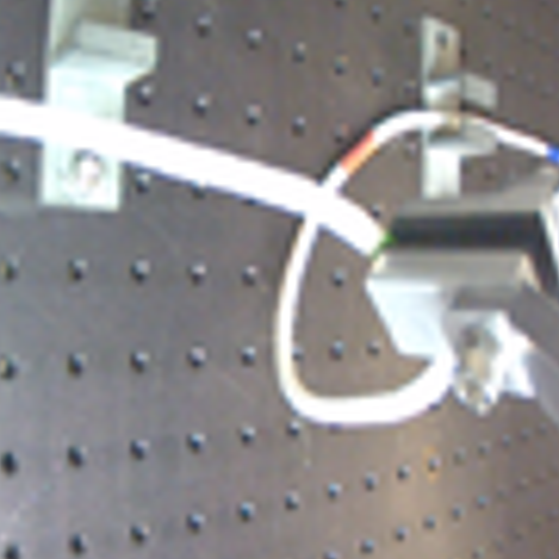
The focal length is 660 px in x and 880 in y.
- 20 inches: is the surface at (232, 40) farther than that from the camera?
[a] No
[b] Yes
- a
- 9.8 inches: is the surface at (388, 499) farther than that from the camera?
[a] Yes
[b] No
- a
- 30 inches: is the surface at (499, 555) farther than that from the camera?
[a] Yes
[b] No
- b
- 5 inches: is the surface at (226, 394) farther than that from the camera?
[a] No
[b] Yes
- b
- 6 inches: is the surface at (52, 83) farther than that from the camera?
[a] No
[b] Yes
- b
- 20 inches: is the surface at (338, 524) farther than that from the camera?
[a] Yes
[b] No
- b
